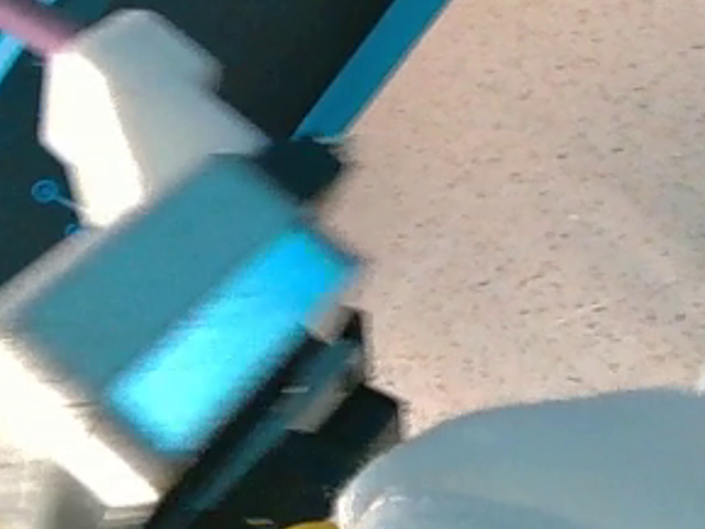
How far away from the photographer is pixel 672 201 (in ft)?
1.451

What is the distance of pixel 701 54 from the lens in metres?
0.465

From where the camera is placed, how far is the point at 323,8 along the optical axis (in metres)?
0.701

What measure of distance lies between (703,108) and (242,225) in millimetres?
396

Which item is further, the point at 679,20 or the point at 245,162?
the point at 679,20

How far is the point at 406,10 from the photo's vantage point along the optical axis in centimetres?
69.4

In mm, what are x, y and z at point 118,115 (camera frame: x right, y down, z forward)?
(-29, -19, 118)

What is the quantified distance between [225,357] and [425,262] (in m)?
0.455

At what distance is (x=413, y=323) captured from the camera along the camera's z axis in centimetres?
53.5

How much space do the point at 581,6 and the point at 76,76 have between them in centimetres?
47.0

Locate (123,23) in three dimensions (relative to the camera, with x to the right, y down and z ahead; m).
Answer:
(-0.031, -0.033, 0.128)

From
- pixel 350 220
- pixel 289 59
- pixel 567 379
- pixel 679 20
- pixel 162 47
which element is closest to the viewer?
pixel 162 47

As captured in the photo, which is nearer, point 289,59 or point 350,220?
point 350,220

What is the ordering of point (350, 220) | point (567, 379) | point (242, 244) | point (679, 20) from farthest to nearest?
point (350, 220)
point (679, 20)
point (567, 379)
point (242, 244)

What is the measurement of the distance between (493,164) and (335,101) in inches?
8.17

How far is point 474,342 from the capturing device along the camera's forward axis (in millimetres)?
496

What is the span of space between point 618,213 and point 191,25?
1.154ft

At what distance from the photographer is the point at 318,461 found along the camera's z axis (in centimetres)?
15.9

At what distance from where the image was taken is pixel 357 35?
2.369ft

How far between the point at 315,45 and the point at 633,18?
27.3 centimetres

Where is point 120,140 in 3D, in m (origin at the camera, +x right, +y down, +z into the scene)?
(-0.028, -0.015, 0.116)

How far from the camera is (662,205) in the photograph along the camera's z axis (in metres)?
0.445

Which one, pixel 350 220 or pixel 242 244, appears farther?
pixel 350 220
